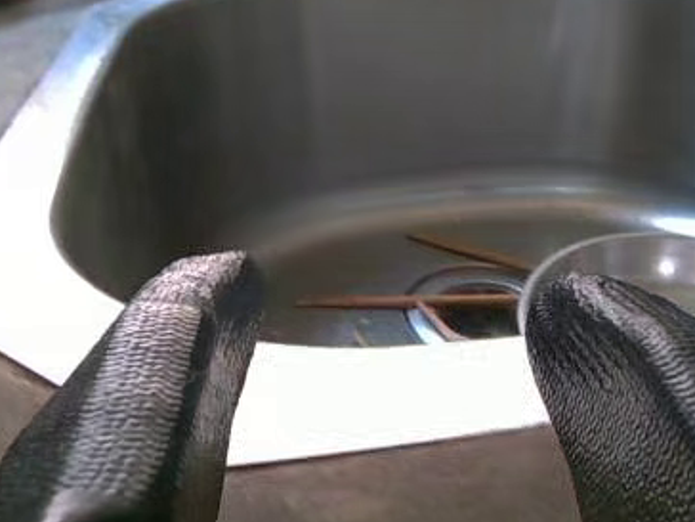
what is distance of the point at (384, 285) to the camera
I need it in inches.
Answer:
21.8 inches.
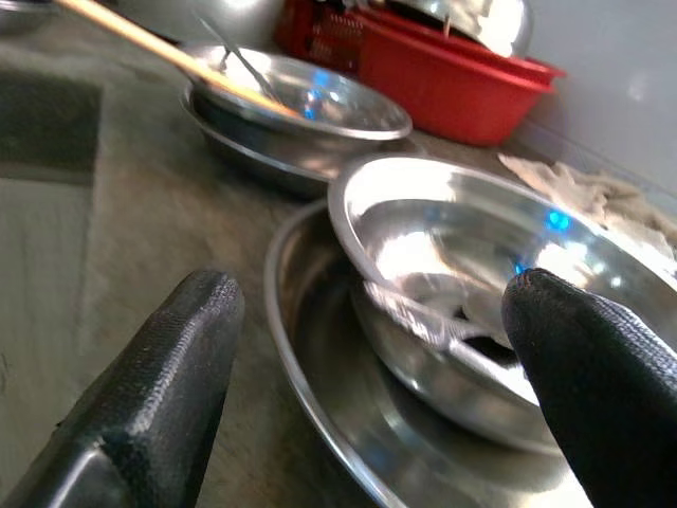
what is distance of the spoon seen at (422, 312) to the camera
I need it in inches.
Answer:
4.5 inches.
